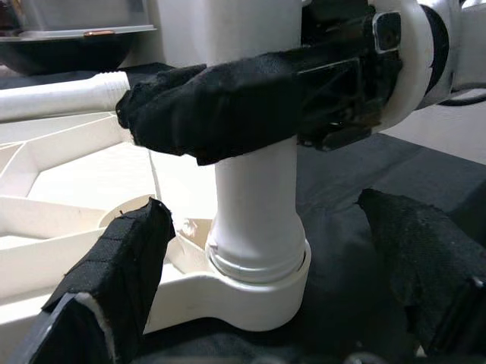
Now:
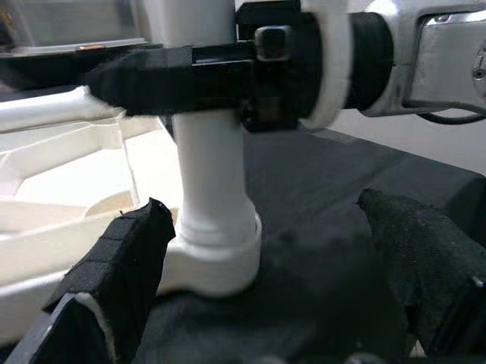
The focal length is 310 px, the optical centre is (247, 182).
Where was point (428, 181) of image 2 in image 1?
[444, 176]
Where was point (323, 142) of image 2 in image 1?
hidden
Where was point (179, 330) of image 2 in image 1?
hidden
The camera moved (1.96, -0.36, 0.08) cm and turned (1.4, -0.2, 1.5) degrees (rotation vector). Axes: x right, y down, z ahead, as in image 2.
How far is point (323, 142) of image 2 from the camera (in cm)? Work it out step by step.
Match in image 1: hidden, so can't triangulate
Depth by eye ≈ 44.2 cm
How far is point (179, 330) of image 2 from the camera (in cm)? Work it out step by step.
Match in image 1: hidden, so can't triangulate
Depth by eye ≈ 18.2 cm
